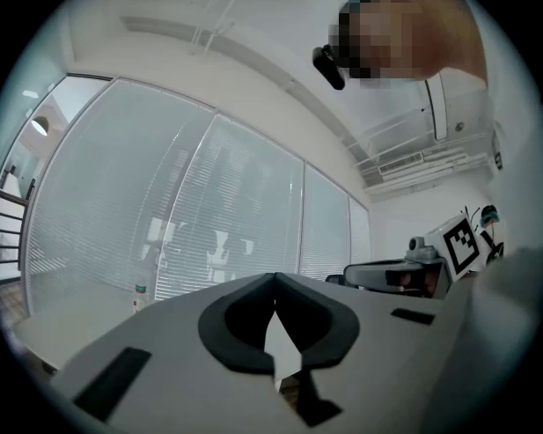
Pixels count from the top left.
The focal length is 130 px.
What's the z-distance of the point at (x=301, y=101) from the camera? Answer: Roughly 178 cm.
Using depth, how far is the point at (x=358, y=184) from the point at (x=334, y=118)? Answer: Roughly 148 cm in a straight line.
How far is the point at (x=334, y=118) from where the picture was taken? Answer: I'd estimate 192 cm.
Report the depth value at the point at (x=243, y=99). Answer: Estimated at 114 cm.
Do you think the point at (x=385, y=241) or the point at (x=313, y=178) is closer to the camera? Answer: The point at (x=313, y=178) is the nearer one.
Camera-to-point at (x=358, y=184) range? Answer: Looks like 256 cm.
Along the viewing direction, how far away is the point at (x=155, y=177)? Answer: 67 cm, roughly.
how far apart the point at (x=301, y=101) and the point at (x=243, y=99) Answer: Roughly 124 cm in a straight line.
